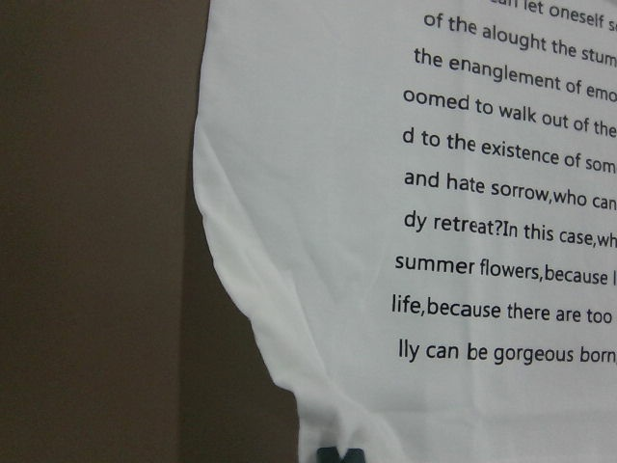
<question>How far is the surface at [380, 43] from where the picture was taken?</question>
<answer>24.1 centimetres</answer>
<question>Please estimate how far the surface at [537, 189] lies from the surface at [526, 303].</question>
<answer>6.6 centimetres</answer>
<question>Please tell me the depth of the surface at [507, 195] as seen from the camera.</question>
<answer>25.3 centimetres</answer>
